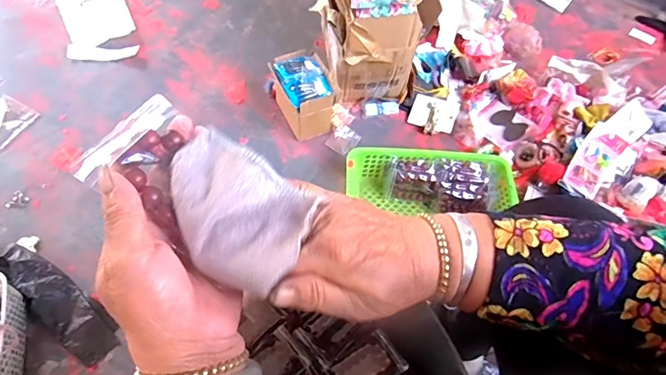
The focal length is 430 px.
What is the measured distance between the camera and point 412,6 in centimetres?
83.6

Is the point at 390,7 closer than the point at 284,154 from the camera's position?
Yes

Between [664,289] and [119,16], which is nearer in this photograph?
[664,289]

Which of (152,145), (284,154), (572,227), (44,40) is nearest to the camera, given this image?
(152,145)

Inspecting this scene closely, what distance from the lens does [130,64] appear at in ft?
3.45

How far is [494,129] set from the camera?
99.5cm

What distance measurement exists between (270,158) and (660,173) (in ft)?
2.67

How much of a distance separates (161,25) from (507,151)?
0.92m

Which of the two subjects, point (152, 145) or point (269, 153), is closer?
point (152, 145)

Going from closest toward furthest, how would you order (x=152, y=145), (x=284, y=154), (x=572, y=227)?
(x=152, y=145)
(x=572, y=227)
(x=284, y=154)

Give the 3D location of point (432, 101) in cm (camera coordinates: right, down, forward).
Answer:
(23.0, -20.0, 102.6)

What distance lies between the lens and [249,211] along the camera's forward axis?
0.26 metres

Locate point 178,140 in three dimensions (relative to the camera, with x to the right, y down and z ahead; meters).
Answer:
(-0.102, -0.031, 0.283)

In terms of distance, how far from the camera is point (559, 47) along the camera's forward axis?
1195mm

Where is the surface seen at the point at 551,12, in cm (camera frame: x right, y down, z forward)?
(60.9, -48.9, 125.0)

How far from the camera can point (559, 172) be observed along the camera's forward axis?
0.90m

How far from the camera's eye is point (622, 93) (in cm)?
100.9

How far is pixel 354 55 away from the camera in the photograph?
2.764 feet

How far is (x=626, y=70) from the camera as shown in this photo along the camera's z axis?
42.84 inches

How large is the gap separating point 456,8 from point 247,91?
0.56m

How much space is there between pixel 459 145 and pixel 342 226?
0.80 metres

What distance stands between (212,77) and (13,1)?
62.6 centimetres

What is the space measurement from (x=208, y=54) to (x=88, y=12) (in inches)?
14.15
